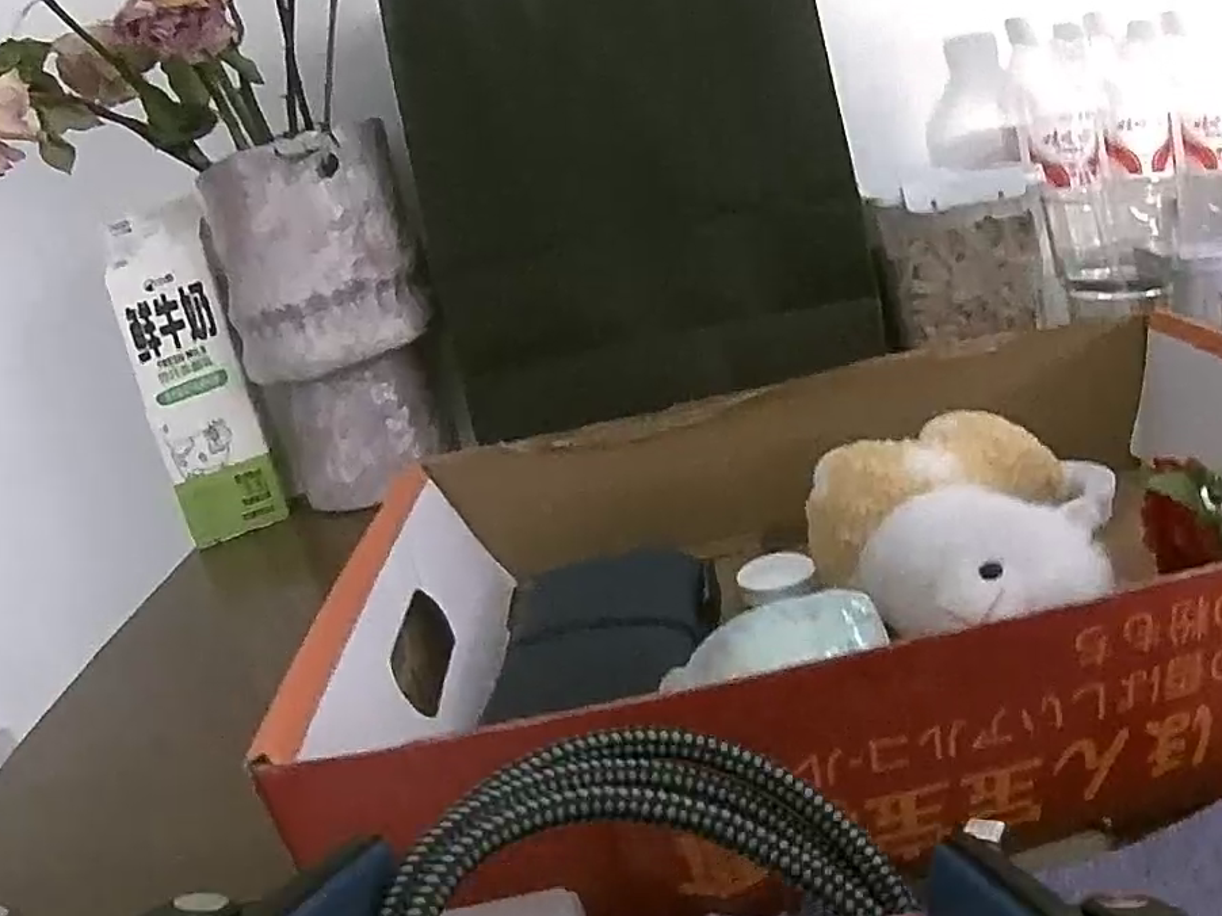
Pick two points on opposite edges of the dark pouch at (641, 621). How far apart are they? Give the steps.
Actual size: about 7.3 cm
Opposite edges: (505, 649), (716, 607)
Size in the image = sqrt((716 - 505)^2 + (649 - 607)^2) = 215 px
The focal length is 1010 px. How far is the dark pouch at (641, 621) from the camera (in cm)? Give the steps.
Distance from the camera = focal length * actual size / size in the image = 1010 * 7.3 / 215 = 34.3 cm
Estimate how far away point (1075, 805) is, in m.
0.22
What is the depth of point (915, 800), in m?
0.22
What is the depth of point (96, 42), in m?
0.48
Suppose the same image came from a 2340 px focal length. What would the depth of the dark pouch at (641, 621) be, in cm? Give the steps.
Distance from the camera = focal length * actual size / size in the image = 2340 * 7.3 / 215 = 79.5 cm
